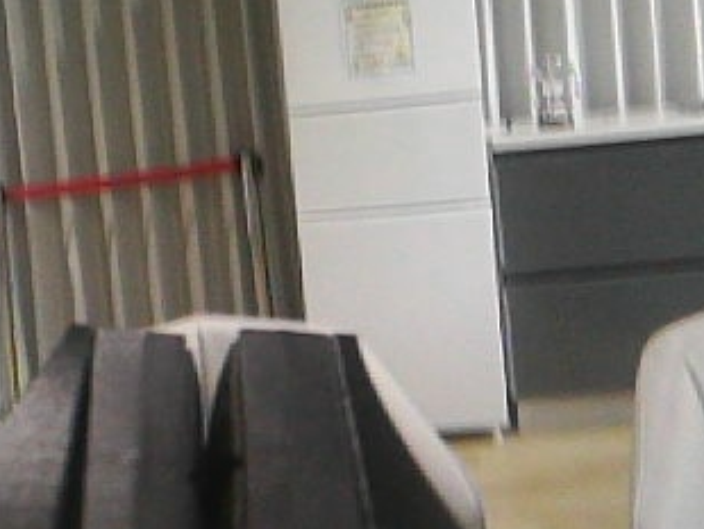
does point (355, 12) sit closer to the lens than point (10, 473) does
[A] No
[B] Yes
A
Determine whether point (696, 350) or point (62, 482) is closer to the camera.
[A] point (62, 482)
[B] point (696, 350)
A
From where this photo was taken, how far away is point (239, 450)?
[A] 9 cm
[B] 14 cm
A
